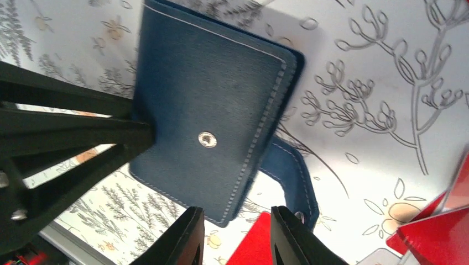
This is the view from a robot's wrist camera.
Starting at the snapped-shut card holder near (217, 74) in the picture, would you move down or up to reach the red card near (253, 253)? down
quick depth q: does the snapped-shut card holder near (217, 74) need to go farther from the cam or closer to the cam to get to the red card? farther
Does a move to the right take the gripper away from the snapped-shut card holder near (217, 74)? Yes
